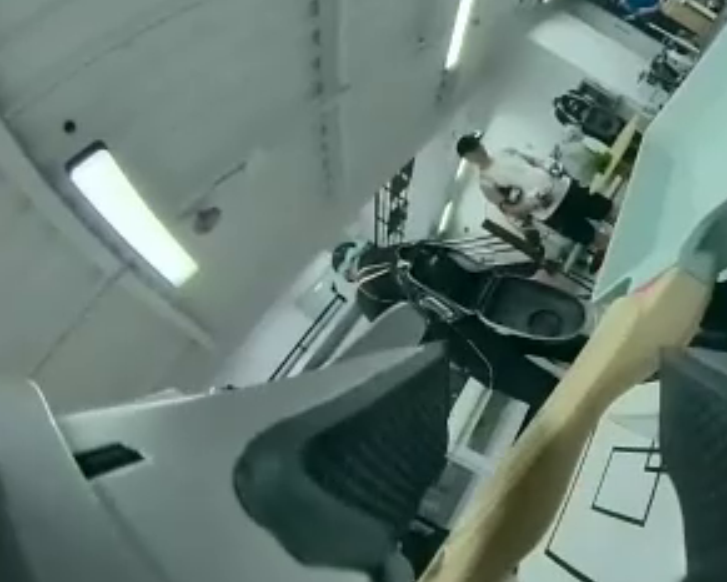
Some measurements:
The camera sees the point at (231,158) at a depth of 2.945m.
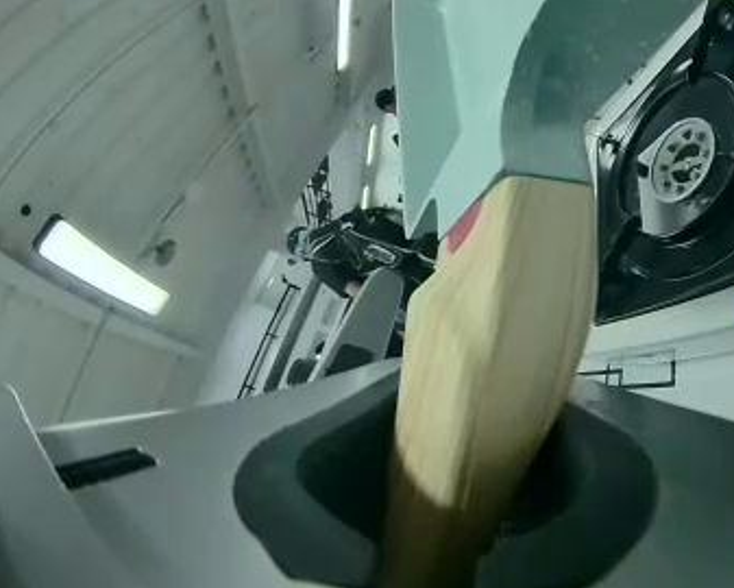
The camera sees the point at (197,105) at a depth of 2.355m.
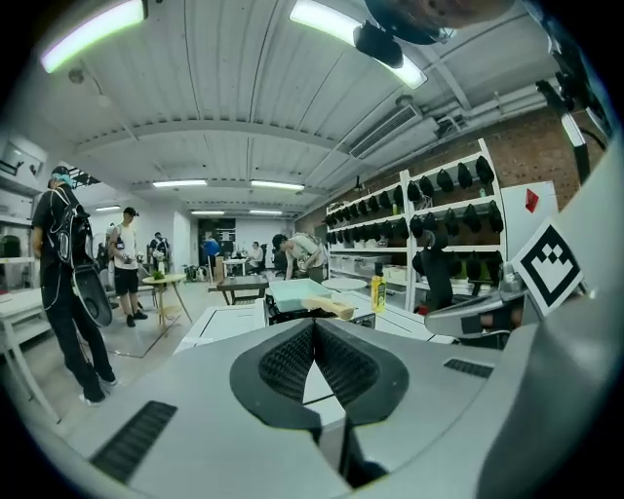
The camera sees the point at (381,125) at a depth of 1.707m.
